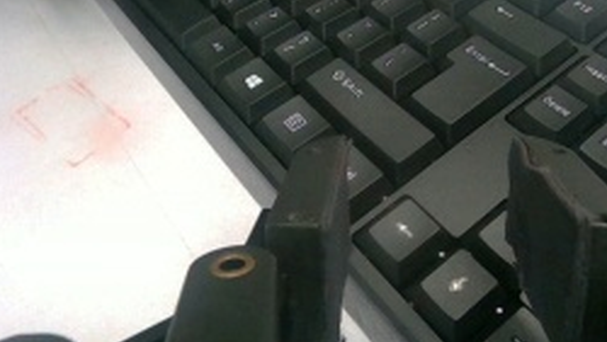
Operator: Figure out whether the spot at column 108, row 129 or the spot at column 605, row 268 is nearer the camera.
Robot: spot at column 605, row 268
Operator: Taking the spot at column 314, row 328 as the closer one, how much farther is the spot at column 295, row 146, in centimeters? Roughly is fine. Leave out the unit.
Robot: 8
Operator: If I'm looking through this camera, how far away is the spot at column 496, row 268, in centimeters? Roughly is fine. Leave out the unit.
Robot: 12
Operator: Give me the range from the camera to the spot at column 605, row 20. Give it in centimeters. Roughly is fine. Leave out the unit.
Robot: 16
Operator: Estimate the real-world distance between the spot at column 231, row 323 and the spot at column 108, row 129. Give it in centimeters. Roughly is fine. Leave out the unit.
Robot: 15
